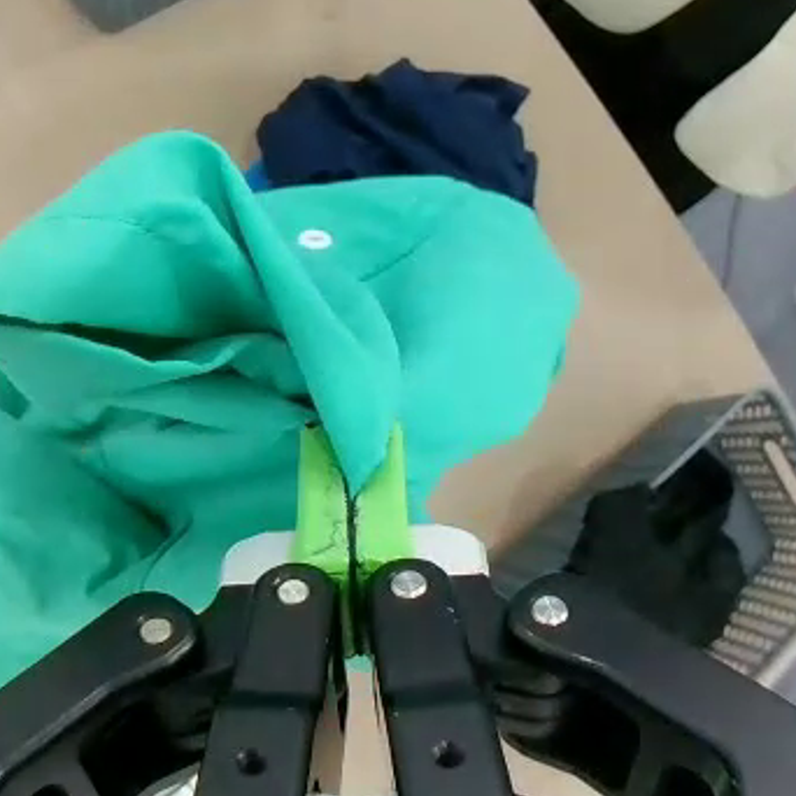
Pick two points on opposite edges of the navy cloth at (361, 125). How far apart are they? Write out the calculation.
Physical size: about 20.5 cm
Edges: (265, 119), (522, 136)
Apparent size = sqrt((522 - 265)^2 + (136 - 119)^2) = 258 px
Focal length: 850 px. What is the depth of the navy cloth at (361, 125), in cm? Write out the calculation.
Distance from the camera = focal length * physical size / apparent size = 850 * 20.5 / 258 = 67.5 cm
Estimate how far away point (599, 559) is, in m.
0.579
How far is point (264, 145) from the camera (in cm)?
62.6
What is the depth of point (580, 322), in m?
0.782
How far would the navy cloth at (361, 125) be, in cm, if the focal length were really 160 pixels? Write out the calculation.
Distance from the camera = focal length * physical size / apparent size = 160 * 20.5 / 258 = 12.7 cm
